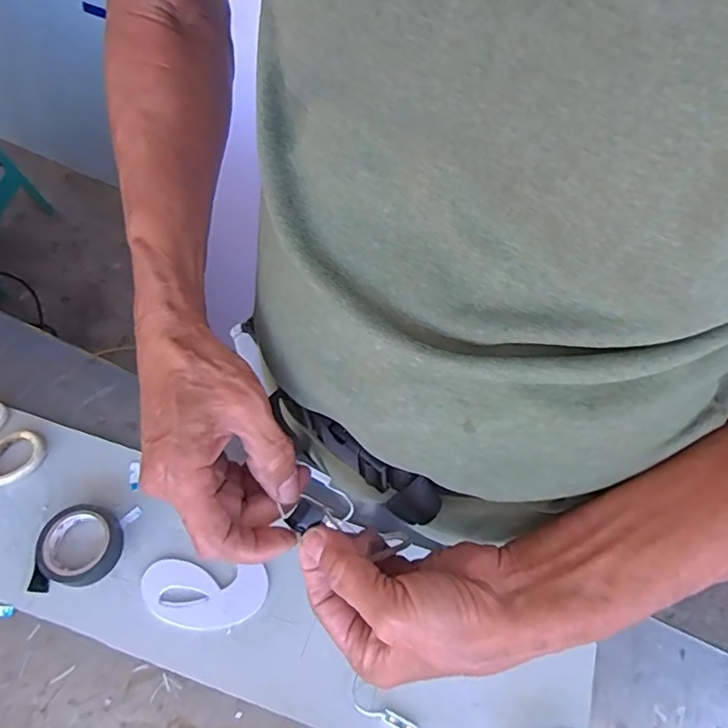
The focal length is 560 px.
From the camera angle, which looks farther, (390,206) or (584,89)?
(390,206)

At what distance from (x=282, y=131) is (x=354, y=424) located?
158 millimetres

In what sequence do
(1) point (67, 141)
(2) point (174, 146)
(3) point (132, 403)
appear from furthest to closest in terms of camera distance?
1. (1) point (67, 141)
2. (3) point (132, 403)
3. (2) point (174, 146)

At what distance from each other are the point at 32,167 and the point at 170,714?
1715mm

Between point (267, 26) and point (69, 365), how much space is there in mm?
377

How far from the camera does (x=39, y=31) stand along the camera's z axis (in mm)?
1635

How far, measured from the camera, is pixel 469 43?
0.593 feet

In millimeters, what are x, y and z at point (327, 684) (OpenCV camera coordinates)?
(-26, 226, 397)

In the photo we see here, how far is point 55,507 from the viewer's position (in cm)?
45.4

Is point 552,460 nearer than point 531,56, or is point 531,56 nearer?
point 531,56

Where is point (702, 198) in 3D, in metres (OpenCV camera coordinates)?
(0.108, -0.053, 0.180)

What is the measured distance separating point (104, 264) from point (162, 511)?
1332 mm

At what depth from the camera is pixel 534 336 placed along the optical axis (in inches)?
9.60

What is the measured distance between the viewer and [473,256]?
0.813ft

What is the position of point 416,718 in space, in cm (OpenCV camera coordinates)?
(3.6, 24.4, 38.7)

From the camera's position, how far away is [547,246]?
22.9 cm

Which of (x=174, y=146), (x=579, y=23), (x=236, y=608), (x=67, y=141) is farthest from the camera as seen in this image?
(x=67, y=141)

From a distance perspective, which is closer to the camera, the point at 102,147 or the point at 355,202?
the point at 355,202

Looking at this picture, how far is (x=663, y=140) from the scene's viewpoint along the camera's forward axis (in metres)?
0.17

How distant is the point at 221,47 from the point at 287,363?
23.1 cm

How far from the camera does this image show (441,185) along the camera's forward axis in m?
0.24

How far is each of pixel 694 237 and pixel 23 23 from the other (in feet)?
6.55

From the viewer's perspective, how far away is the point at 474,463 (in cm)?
27.9
